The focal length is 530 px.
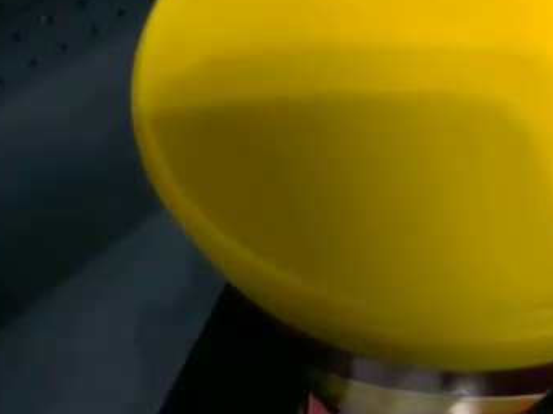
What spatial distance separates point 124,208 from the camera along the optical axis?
14.54 inches

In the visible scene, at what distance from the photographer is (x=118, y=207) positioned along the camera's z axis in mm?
371

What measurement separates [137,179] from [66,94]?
9.8 cm

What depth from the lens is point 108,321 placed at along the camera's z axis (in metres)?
0.330

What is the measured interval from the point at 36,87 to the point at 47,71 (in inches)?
0.56

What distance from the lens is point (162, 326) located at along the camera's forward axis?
324mm

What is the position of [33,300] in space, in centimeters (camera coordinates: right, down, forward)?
(-14.1, 5.5, 34.2)

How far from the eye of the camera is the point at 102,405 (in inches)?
12.00

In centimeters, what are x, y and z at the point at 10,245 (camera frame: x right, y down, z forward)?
(-16.3, 2.4, 36.3)

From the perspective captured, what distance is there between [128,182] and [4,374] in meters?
0.132

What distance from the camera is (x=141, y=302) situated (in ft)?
1.096

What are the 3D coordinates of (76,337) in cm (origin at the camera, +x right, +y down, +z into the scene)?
(-11.2, 7.4, 32.7)

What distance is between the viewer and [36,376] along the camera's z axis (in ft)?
1.045

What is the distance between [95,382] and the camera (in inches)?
12.29

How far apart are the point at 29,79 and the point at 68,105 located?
0.030m

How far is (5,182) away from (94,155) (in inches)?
2.26

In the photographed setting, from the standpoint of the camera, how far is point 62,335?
32.9 centimetres
